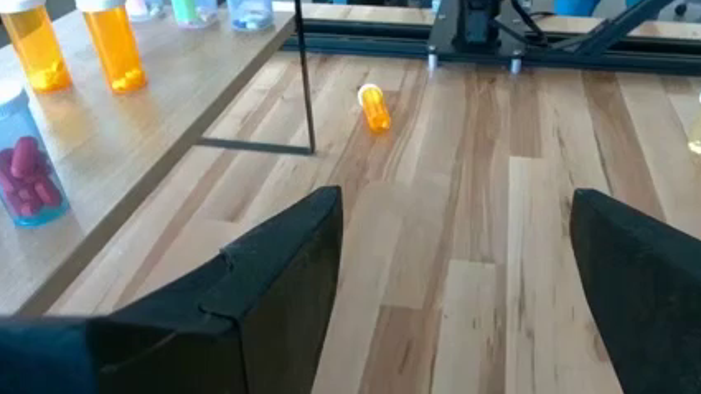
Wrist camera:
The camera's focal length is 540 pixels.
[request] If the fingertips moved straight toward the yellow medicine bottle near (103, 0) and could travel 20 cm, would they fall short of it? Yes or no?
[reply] Yes
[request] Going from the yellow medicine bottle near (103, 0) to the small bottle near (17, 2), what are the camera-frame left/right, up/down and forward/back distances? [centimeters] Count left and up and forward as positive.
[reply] +5.2, -0.1, +0.0
